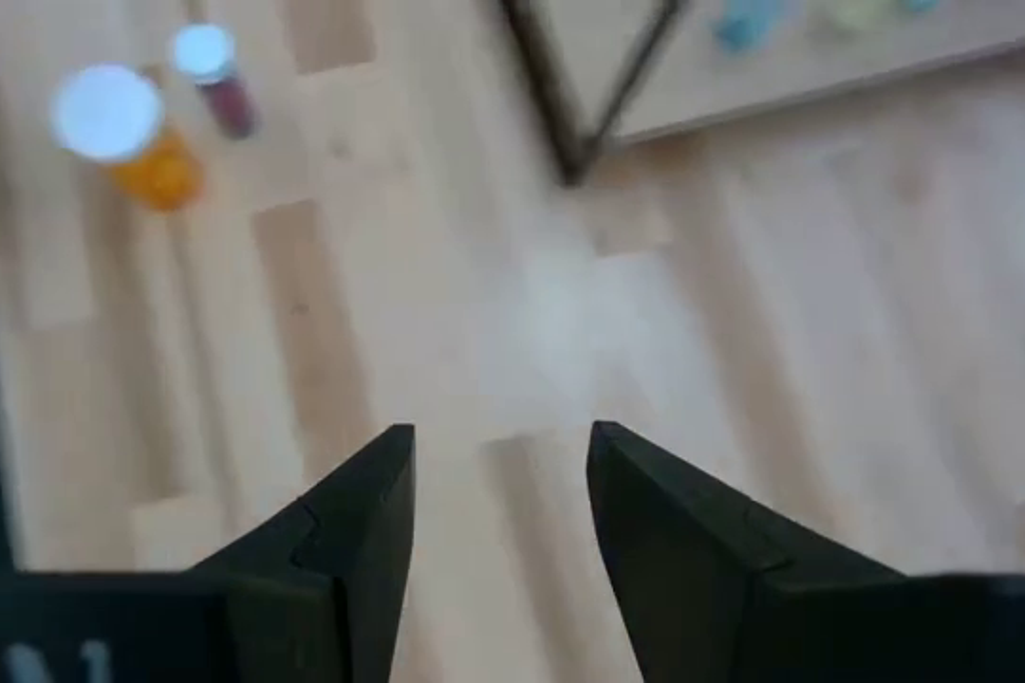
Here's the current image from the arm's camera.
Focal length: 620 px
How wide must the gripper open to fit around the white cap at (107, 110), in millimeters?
47 mm
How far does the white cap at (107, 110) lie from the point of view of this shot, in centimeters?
26.6 cm
